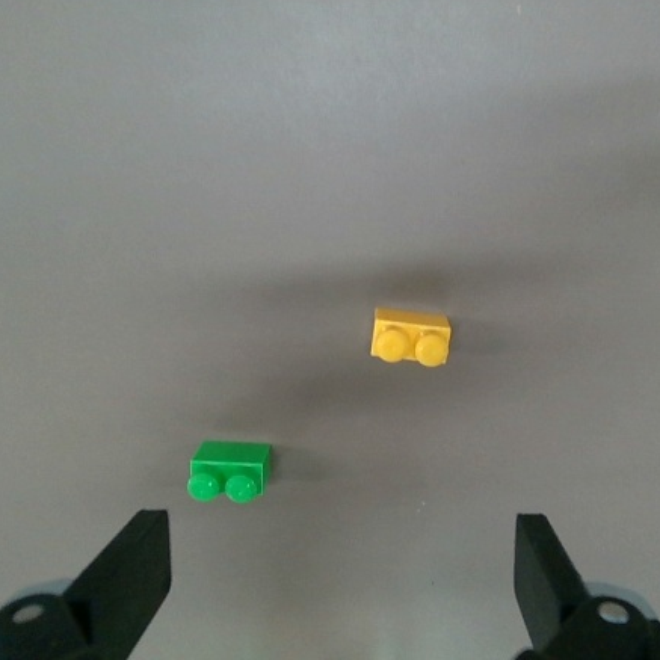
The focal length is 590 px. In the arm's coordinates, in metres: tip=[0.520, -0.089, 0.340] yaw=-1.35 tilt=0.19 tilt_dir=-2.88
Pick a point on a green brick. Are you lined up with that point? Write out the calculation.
Green brick: at (230, 473)
Going straight down, the gripper lands at: (366, 265)
Error right in the image ~ -0.119 m
Error up in the image ~ -0.170 m
Image right, in the arm's axes = (cos(yaw), sin(yaw)) = (cos(-1.35), sin(-1.35)) = (0.219, -0.976)
Image up, in the arm's axes = (-sin(yaw), cos(yaw)) = (0.976, 0.219)
Move = error right * image right + error up * image up = -0.119 * (0.219, -0.976) + (-0.170) * (0.976, 0.219) = (-0.192, 0.079) m
Target = tip + move = (0.520, -0.089) + (-0.192, 0.079) = (0.328, -0.010) m
Distance to move = sqrt((-0.192)**2 + 0.079**2) = 0.208 m
Lined up (within 0.02 m)? 0.208 >= 0.02, so no
